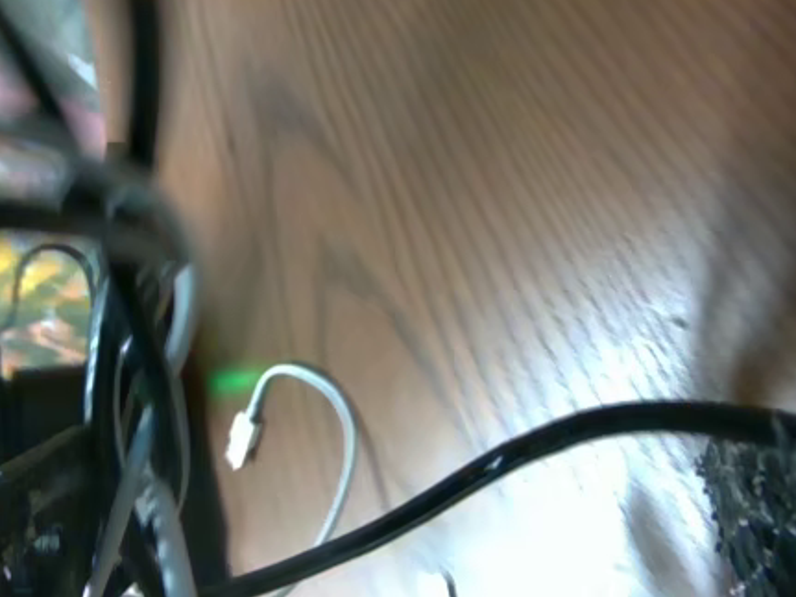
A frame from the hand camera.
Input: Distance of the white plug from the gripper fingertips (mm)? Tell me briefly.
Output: About 218 millimeters.
